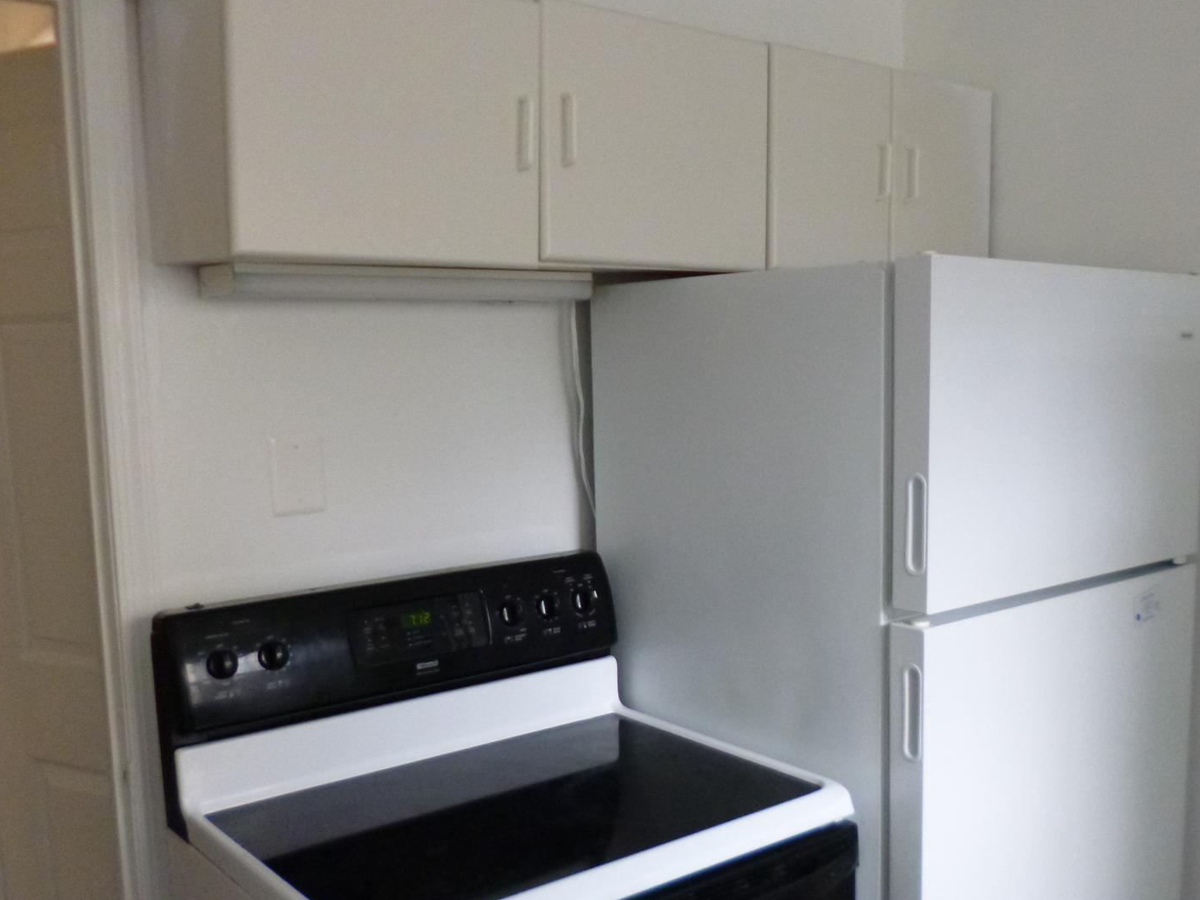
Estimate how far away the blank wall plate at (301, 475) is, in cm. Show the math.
Opposite edges: (297, 435), (297, 515)
Actual size ≈ 11.6 cm
Size in the image = 515 − 435 = 80 px
Focal length ≈ 1210 px
Distance from the camera = focal length × actual size / size in the image = 1210 × 11.6 / 80 = 175.4 cm
